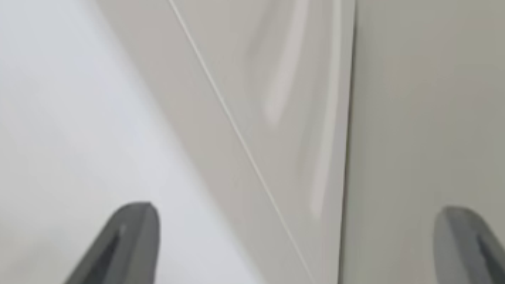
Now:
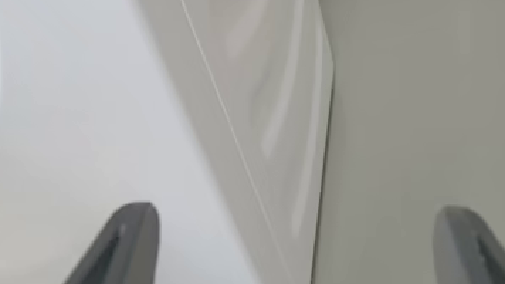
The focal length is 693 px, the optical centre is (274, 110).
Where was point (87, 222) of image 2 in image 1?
[31, 231]
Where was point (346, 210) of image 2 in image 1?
[378, 178]
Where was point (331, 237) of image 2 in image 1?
[361, 213]
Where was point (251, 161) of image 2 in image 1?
[251, 133]
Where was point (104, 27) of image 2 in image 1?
out of view
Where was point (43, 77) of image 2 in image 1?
out of view
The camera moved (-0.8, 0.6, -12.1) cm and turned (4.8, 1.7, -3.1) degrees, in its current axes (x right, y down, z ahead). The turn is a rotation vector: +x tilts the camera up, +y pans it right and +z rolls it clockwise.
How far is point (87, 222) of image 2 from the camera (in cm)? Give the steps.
In image 1: (31, 231)
Lens distortion: small
With the camera's turn undone = (31, 231) rotated by (-4.8, -1.7, 3.1) degrees = (-5, 279)
Disparity in x = -5 - 87 = -92 px
Pixels from centre = -5 - 274 = -279 px
Depth = (focal length × move right - pixels from centre × move ahead) / disparity = (693 × (-0.8) - (-279) × (-12.1)) / (-92) = (-554.4 - 3375.9) / (-92) = -3930.3 / (-92) = 42.7 cm
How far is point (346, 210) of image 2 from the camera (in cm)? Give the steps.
In image 1: (378, 178)
Lens distortion: small
With the camera's turn undone = (378, 178) rotated by (-4.8, -1.7, 3.1) degrees = (353, 242)
Disparity in y = 242 - 210 = 32 px
Pixels from centre = 242 - 110 = 132 px
Depth = (focal length × move down - pixels from centre × move ahead) / disparity = (693 × 0.6 - 132 × (-12.1)) / 32 = (415.8 - (-1597.2)) / 32 = 2013 / 32 = 62.9 cm
